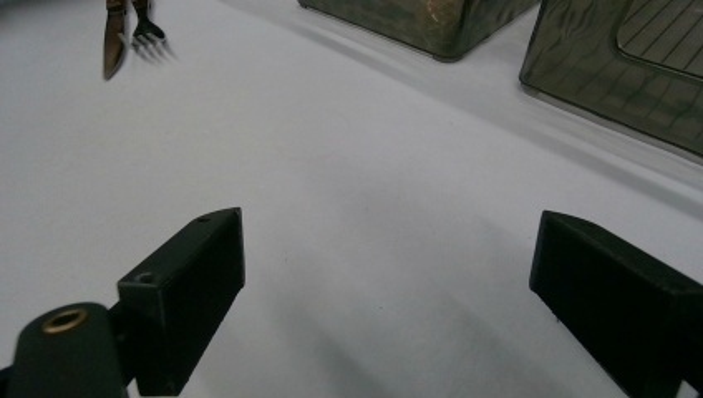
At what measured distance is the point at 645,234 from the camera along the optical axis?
0.429 feet

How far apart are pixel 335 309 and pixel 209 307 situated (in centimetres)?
5.8

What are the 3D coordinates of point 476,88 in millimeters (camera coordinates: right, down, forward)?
(68, -60, 194)

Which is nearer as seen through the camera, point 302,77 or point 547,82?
point 547,82

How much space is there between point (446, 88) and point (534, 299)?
12.2 centimetres

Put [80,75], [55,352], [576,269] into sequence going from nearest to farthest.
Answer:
[55,352], [576,269], [80,75]

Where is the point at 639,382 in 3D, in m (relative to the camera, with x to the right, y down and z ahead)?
(0.053, 0.033, 0.065)

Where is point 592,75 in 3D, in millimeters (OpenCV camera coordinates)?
(110, -56, 163)

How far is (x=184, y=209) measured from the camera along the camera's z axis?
0.529ft

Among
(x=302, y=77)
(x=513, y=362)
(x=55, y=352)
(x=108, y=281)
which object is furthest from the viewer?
(x=302, y=77)

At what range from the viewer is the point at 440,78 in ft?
0.667

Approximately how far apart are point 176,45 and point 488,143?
0.230m

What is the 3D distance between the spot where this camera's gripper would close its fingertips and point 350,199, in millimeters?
45

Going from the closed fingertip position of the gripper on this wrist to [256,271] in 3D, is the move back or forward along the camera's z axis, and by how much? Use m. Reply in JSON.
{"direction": "forward", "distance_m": 0.026}

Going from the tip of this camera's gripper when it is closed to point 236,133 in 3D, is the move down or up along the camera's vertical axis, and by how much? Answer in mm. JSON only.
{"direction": "up", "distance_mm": 41}

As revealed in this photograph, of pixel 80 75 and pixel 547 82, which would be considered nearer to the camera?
pixel 547 82

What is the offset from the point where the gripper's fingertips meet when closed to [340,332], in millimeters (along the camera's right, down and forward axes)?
(-12, 38, 8)

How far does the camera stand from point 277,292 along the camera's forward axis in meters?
0.132

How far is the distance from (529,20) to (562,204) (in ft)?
0.500

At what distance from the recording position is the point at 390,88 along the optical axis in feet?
0.663

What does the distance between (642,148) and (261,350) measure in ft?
0.583

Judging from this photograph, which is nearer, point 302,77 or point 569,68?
point 569,68

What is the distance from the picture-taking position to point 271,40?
0.252 metres

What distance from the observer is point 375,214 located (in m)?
0.149

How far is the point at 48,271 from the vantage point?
14.8 centimetres

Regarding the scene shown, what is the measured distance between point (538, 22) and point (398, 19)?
0.081 m

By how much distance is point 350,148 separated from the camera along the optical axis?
0.576ft
